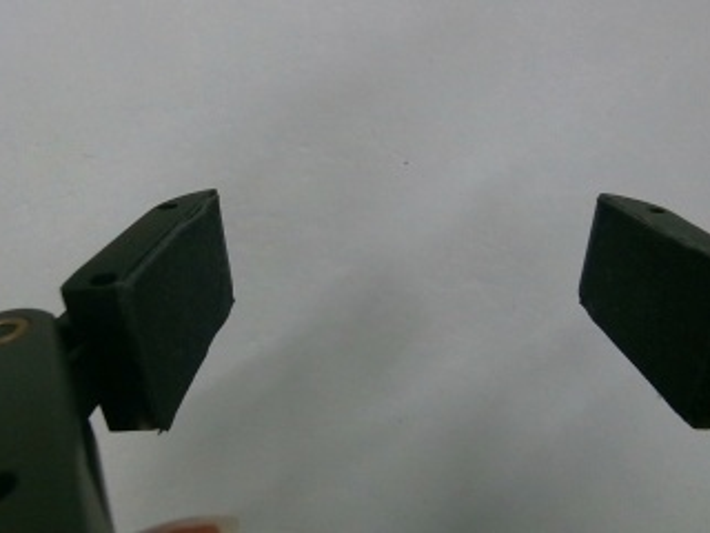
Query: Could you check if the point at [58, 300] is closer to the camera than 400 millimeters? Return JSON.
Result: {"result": true}
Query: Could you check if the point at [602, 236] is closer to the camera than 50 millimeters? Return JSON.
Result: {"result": false}
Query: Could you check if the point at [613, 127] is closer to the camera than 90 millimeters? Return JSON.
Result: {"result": false}
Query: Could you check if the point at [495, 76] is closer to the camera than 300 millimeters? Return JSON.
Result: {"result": true}
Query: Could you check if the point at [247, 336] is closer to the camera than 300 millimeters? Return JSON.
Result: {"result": true}
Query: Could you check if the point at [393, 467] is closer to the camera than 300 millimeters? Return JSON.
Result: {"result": true}
